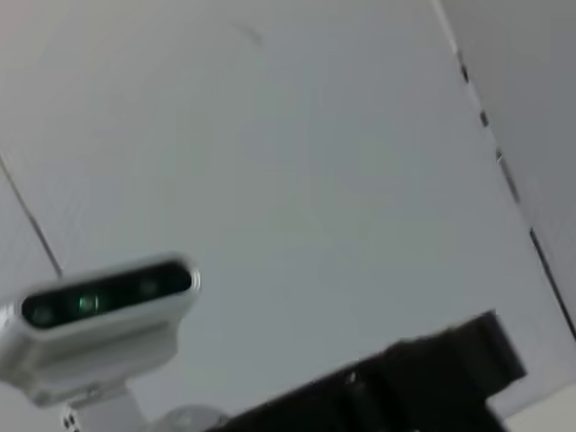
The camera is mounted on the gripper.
The spot at [115, 166] is at a depth of 73 cm.
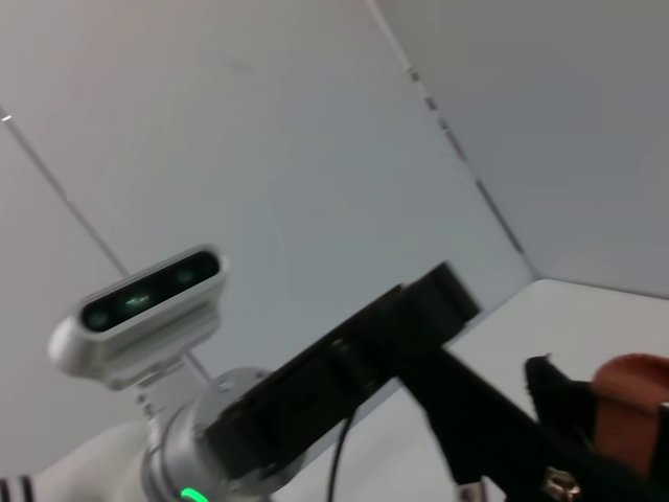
The spot at [232, 142] is at a depth of 70 cm.
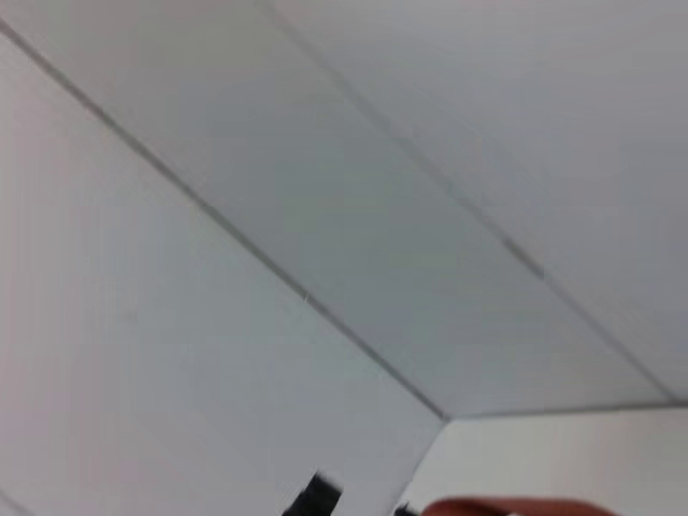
The spot at [323, 43] is at a depth of 48 cm.
